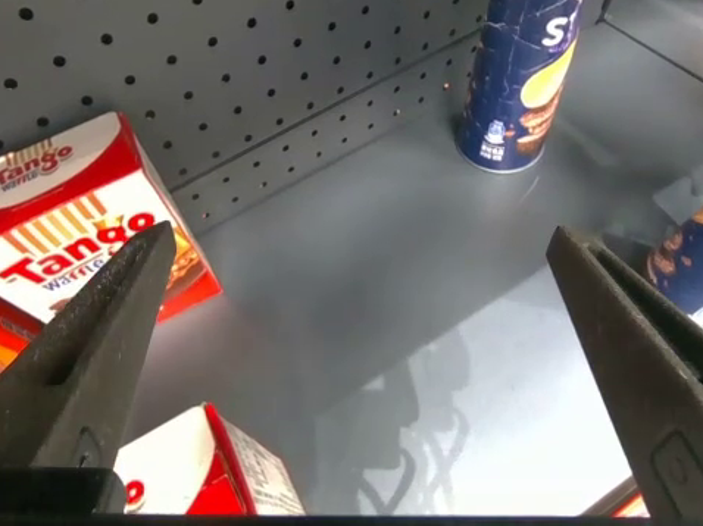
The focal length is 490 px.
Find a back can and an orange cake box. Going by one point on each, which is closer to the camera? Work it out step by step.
Back can: at (531, 27), depth ≈ 26.3 cm
Orange cake box: at (37, 215), depth ≈ 22.0 cm
Comparison: 22.0 < 26.3
Answer: orange cake box
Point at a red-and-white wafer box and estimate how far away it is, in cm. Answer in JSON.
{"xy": [194, 469], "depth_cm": 15.0}
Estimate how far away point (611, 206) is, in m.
0.348
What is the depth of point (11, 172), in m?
0.233
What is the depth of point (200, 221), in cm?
36.1
